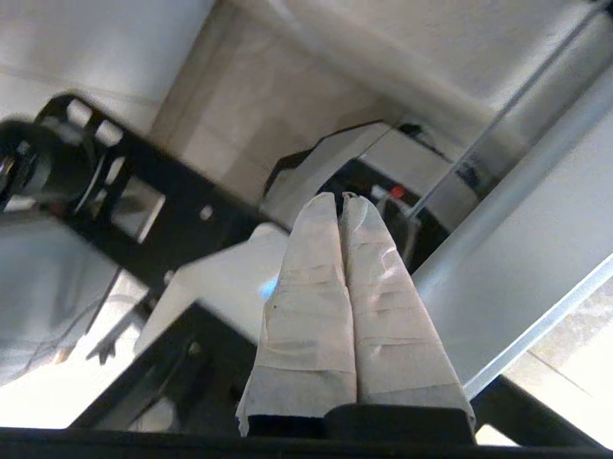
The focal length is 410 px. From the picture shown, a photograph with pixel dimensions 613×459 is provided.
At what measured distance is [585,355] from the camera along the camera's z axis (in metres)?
1.085

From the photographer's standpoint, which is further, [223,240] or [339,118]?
[339,118]

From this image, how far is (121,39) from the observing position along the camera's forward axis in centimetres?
91.1

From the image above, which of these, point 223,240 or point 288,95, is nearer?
point 223,240

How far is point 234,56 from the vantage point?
1114mm

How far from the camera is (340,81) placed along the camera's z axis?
1049mm

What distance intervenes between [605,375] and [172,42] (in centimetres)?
142.0

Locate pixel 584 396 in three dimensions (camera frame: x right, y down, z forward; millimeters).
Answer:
(750, 451, 1112)

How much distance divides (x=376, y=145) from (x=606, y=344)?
0.804 meters

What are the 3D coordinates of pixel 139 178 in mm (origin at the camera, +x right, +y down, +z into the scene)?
(-184, -57, 448)

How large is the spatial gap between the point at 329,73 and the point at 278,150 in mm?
243

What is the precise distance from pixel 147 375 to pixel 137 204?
1.021 feet

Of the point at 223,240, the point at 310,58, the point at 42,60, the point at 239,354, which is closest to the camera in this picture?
the point at 239,354

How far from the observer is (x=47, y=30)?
765 mm

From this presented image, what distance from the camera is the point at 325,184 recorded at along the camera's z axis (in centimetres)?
91.6

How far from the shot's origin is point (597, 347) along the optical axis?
107.2 cm

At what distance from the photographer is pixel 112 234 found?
18.03 inches

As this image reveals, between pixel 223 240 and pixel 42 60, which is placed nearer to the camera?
pixel 223 240

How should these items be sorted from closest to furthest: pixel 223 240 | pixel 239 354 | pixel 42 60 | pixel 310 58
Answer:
pixel 239 354
pixel 223 240
pixel 42 60
pixel 310 58

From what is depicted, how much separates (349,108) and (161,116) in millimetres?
568

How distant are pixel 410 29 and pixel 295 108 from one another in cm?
78.5

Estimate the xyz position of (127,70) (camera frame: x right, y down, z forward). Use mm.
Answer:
(-432, -384, 978)

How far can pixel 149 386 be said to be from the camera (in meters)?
0.182
